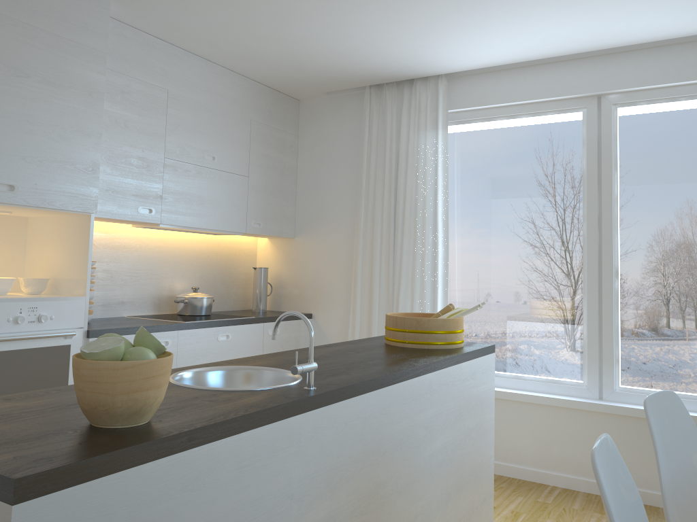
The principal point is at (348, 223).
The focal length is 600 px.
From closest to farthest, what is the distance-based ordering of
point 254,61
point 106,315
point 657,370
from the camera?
point 657,370
point 106,315
point 254,61

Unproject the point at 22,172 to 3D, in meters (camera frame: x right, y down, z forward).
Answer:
(-1.51, -0.23, 2.78)

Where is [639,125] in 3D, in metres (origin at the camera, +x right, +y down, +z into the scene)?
(1.81, -0.61, 3.75)

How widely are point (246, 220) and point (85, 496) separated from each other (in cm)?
344

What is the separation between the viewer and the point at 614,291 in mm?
3729

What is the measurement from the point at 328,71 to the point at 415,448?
286cm

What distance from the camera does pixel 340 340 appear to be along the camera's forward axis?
4620mm

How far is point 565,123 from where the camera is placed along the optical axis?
3.98m

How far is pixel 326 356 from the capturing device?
2373mm

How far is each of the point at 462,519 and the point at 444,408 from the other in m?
0.54

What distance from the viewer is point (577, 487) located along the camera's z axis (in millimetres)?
3660

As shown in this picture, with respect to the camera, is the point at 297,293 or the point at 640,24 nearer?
the point at 640,24

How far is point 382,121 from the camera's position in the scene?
4530mm

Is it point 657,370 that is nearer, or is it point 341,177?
point 657,370

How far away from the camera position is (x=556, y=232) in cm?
395

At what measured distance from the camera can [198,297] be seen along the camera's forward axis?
416 cm

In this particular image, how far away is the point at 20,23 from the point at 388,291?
2.78 m

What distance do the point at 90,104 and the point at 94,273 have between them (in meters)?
1.18

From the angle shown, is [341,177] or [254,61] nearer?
[254,61]

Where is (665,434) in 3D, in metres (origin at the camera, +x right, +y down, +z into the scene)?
(1.08, 0.72, 2.06)

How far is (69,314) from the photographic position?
3.00 m

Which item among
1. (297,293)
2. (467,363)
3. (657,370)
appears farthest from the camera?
(297,293)

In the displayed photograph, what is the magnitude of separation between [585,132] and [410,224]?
4.28 ft
